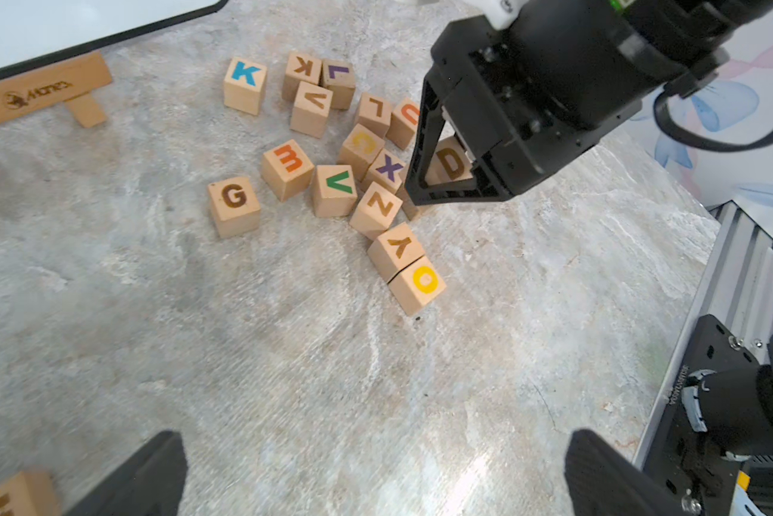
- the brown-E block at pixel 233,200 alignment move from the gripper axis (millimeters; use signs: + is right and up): [-105, -34]
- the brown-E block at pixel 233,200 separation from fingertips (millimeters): 229
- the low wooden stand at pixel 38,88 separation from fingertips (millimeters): 291
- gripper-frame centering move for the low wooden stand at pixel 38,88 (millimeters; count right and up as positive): [-212, 42]
